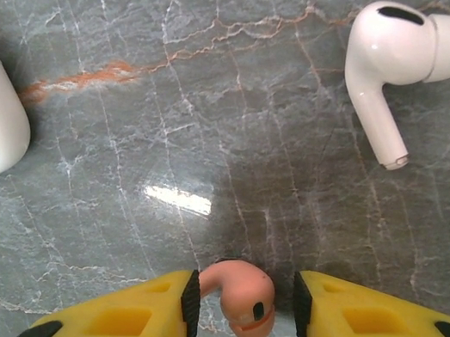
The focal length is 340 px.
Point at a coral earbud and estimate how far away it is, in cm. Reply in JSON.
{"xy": [242, 295], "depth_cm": 8.5}
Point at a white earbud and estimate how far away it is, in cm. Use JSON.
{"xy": [401, 68], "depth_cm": 6.3}
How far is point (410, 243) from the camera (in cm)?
8.1
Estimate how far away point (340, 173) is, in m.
0.082
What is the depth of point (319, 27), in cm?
7.5
